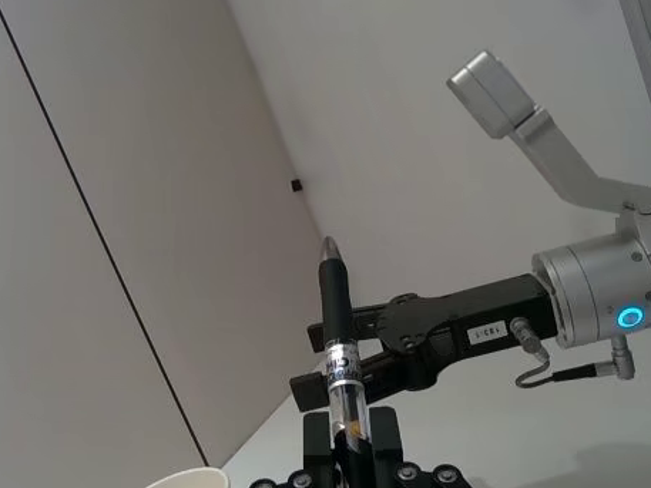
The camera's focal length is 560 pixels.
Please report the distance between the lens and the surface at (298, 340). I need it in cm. 77.0 cm
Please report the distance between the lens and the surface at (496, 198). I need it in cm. 75.0 cm
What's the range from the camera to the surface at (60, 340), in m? 0.483 m
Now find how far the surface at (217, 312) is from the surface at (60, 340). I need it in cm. 19.9 cm
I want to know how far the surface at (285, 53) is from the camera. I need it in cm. 80.6 cm
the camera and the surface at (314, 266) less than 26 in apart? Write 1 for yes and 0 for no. 0
